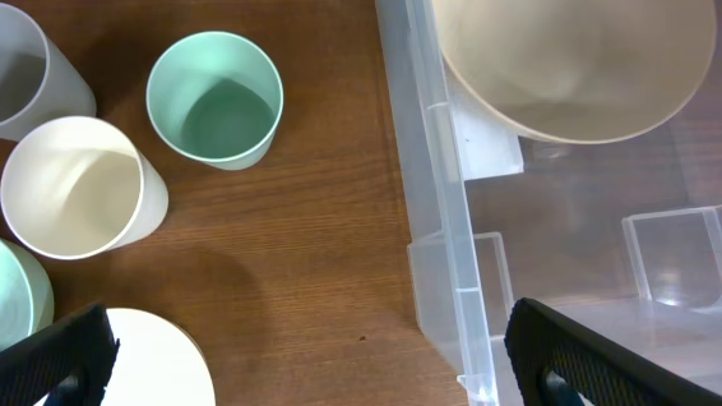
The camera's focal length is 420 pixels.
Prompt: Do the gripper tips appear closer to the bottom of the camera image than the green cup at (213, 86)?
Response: yes

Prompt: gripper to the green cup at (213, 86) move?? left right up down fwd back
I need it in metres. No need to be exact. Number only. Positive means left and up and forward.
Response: 0.07, 0.00, 0.22

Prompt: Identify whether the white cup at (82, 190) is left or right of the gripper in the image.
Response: left

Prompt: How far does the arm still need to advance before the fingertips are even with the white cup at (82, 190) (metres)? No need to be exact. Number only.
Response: 0.18

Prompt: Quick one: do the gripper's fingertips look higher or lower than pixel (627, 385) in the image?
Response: higher

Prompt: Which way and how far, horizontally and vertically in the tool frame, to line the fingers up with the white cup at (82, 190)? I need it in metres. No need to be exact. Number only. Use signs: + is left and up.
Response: 0.16, -0.06

